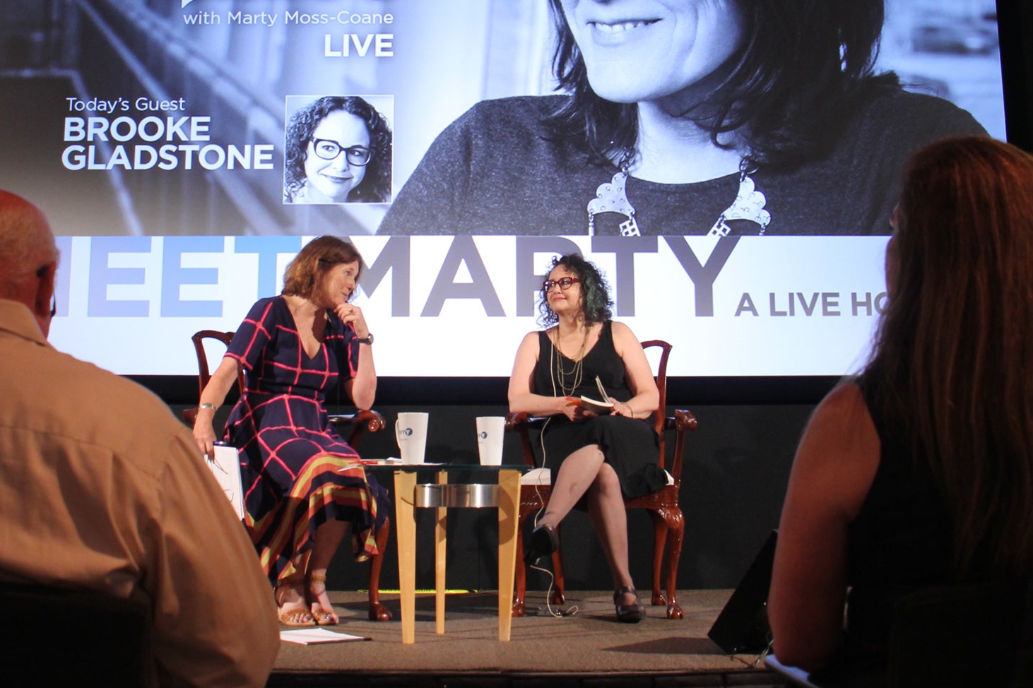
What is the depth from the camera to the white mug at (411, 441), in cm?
360.0
